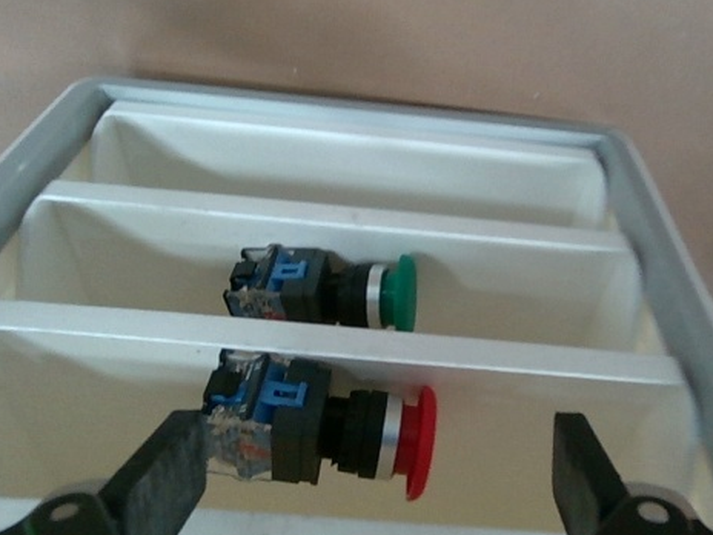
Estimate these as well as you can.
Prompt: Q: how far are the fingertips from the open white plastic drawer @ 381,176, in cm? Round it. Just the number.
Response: 17

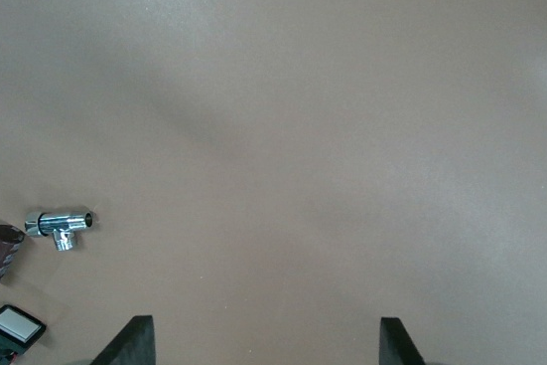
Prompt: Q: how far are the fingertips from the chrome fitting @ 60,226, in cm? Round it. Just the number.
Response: 31

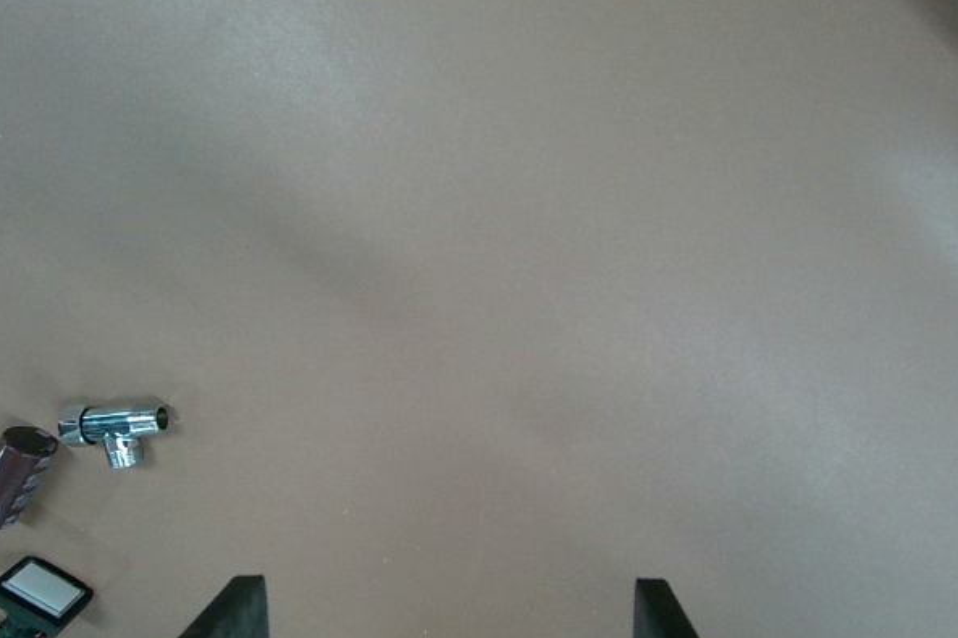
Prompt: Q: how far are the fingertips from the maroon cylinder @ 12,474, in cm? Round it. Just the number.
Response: 35

